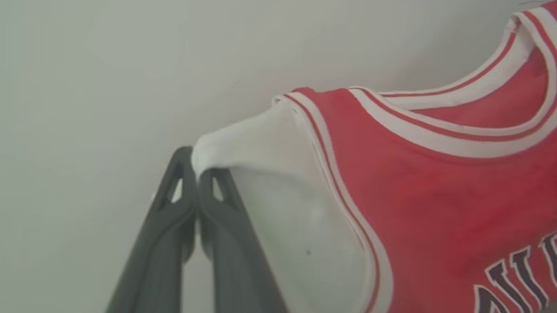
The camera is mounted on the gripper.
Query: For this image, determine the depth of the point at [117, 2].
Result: Measured from the camera, the point at [117, 2] is 0.226m away.
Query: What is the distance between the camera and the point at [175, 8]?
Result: The estimated depth of the point at [175, 8] from the camera is 0.244m.
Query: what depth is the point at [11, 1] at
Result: The distance from the camera to the point at [11, 1] comes out to 0.200m.
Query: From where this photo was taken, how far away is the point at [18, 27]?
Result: From the lens, the point at [18, 27] is about 0.207m away.
